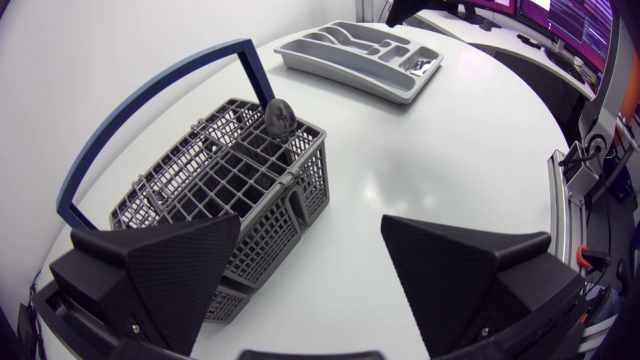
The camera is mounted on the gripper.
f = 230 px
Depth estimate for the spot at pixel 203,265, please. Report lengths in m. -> 0.069
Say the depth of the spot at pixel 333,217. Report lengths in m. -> 0.281
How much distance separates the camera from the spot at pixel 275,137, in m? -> 0.205
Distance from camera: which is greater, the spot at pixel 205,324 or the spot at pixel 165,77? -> spot at pixel 205,324
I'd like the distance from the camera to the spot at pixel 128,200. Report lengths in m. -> 0.187
